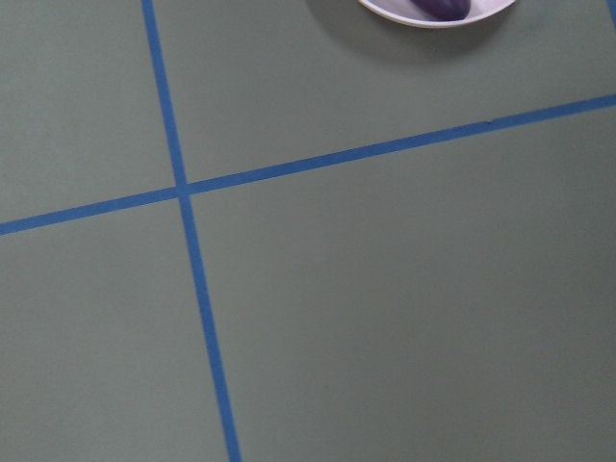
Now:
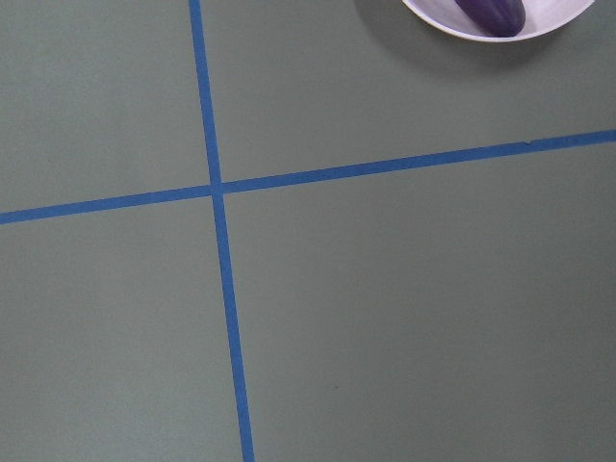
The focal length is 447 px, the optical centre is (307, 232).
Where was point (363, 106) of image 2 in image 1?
[324, 98]
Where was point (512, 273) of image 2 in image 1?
[487, 250]
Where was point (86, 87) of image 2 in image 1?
[42, 99]
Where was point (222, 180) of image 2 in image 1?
[188, 181]
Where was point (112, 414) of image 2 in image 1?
[82, 440]
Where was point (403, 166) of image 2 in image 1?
[369, 153]
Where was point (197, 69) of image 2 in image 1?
[156, 74]
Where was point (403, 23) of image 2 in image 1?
[356, 18]
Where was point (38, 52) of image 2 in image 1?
out of view
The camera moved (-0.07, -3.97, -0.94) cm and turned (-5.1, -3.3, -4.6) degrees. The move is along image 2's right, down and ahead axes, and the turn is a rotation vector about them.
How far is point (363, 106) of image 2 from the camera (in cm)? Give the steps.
Same point in image 1: (324, 98)
Lens distortion: small
Without the rotation = (324, 98) rotated by (5.1, 3.3, 4.6) degrees = (364, 56)
Parallax in y = 56 - 106 = -50 px
Pixels from centre = 56 - 232 = -176 px
Depth = (focal length × move down - pixels from centre × move ahead) / parallax = (447 × (-3.97) - (-176) × (-0.94)) / (-50) = (-1774.59 - 165.44) / (-50) = -1940.03 / (-50) = 38.8 cm
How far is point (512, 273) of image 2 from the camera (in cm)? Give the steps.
Same point in image 1: (487, 250)
Lens distortion: small
Without the rotation = (487, 250) rotated by (5.1, 3.3, 4.6) degrees = (517, 226)
Parallax in y = 226 - 273 = -47 px
Pixels from centre = 226 - 232 = -6 px
Depth = (focal length × move down - pixels from centre × move ahead) / parallax = (447 × (-3.97) - (-6) × (-0.94)) / (-47) = (-1774.59 - 5.64) / (-47) = -1780.23 / (-47) = 37.9 cm
